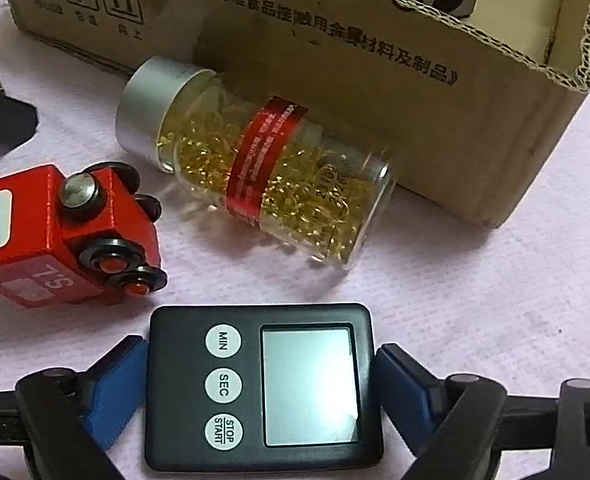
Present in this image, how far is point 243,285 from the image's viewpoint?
172mm

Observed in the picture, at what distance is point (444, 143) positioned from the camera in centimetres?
16.0

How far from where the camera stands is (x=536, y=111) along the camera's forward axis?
134 millimetres

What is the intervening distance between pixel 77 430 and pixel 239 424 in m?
0.061

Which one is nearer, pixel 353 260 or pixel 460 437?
pixel 460 437

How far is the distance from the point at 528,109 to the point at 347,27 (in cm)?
5.7

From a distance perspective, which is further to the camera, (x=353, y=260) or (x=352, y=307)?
(x=353, y=260)

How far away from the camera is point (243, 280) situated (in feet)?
0.568

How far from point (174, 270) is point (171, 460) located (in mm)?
68

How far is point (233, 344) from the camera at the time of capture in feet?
0.453

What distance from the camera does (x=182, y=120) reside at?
0.161 metres

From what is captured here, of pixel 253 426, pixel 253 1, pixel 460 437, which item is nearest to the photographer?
pixel 460 437

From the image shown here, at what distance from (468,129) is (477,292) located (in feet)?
0.193

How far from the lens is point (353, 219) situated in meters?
0.151

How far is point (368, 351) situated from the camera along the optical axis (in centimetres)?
14.1

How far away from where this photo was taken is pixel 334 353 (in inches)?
5.48

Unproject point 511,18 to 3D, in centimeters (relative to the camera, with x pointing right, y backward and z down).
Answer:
(11.2, -23.7, -11.2)

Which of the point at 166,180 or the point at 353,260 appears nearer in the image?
the point at 353,260

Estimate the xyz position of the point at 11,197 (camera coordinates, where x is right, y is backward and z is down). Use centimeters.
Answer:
(-7.6, -12.7, -1.1)

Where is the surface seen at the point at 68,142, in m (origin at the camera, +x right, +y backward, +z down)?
(-0.091, -0.196, -0.039)

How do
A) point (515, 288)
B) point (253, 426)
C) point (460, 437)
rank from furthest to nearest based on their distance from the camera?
point (515, 288) → point (253, 426) → point (460, 437)

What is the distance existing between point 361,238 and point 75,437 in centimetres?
10.6
